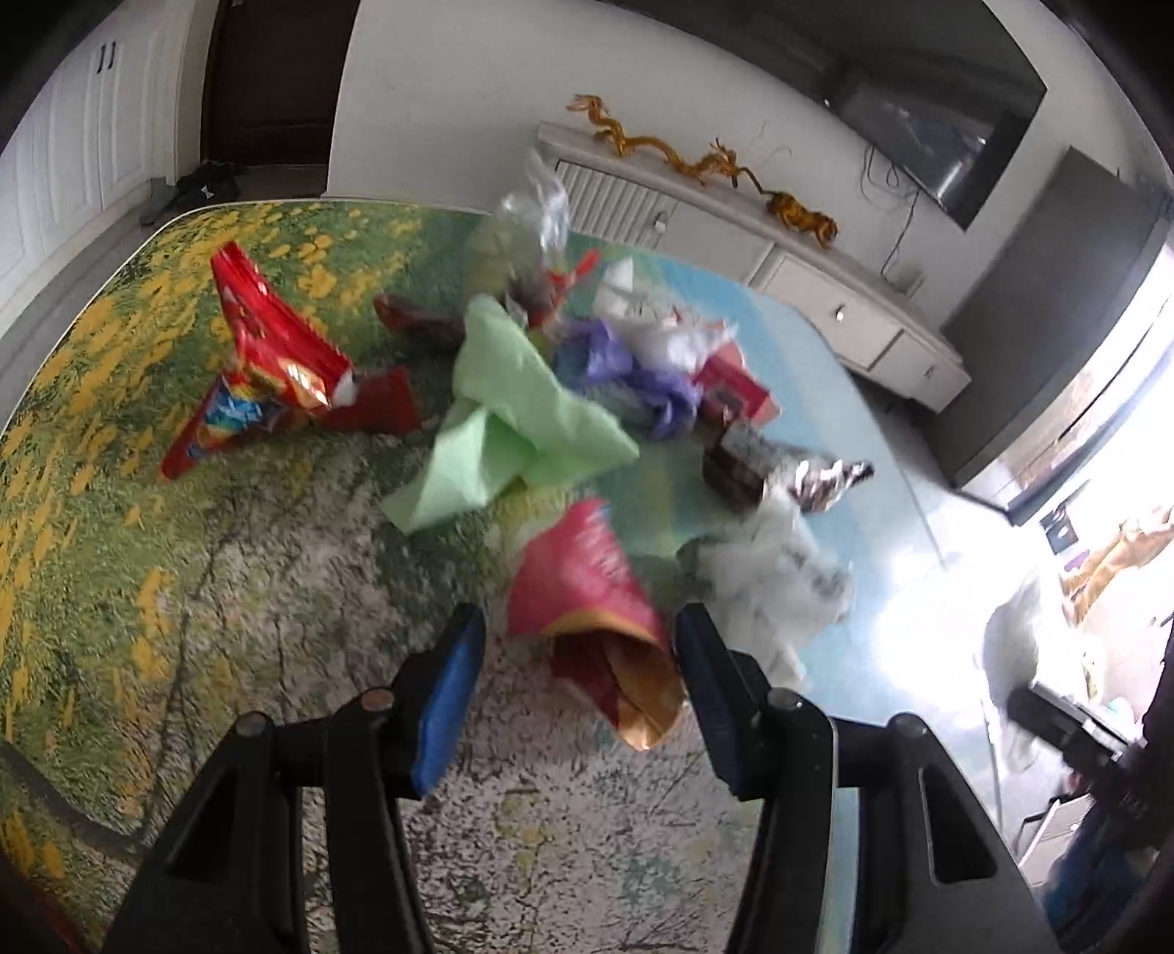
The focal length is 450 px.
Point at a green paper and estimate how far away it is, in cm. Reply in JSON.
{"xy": [515, 422], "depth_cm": 13.5}
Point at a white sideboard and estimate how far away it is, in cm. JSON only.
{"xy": [633, 200], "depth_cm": 86.2}
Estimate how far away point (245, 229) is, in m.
0.204
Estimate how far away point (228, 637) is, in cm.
9.8
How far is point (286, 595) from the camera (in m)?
0.113
